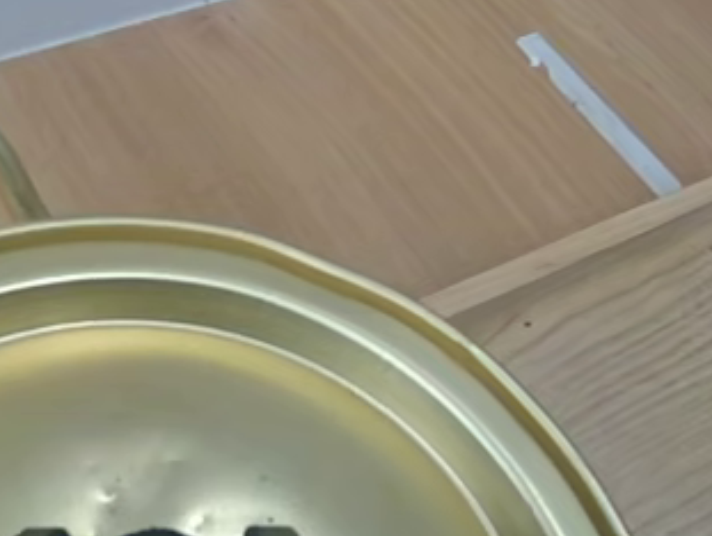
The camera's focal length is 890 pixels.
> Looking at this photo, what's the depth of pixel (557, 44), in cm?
It's about 33.5 centimetres away.
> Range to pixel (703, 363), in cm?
Roughly 26.3 centimetres.
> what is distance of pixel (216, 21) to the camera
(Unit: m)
About 0.301 metres.
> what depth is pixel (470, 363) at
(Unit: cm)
I'd estimate 15.7 centimetres.
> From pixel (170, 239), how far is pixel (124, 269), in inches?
Around 0.4 inches, point to point.
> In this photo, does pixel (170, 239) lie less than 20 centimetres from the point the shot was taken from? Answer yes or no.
yes
